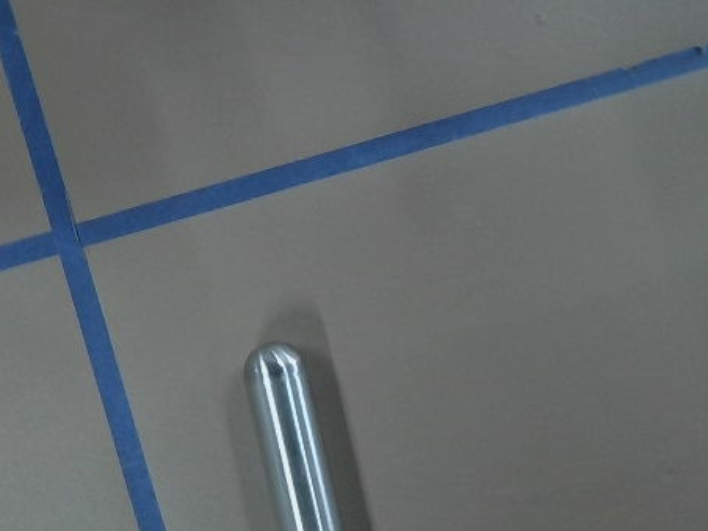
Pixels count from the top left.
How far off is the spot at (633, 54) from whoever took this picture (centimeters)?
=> 30 cm.
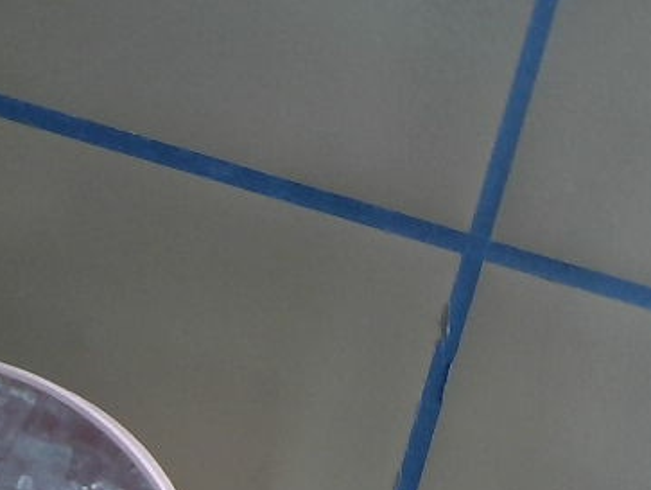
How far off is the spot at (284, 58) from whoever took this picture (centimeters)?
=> 39 cm.
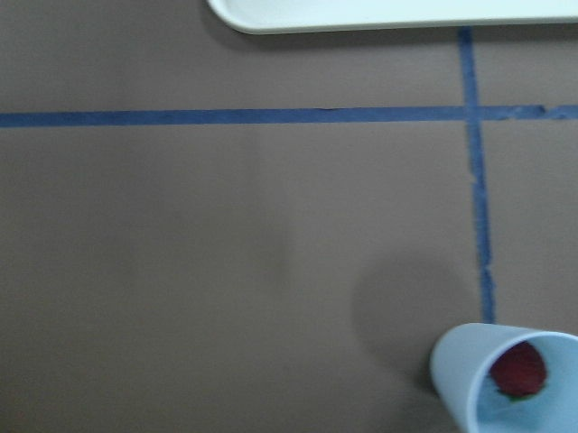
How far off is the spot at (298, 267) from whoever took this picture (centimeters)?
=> 27 cm.
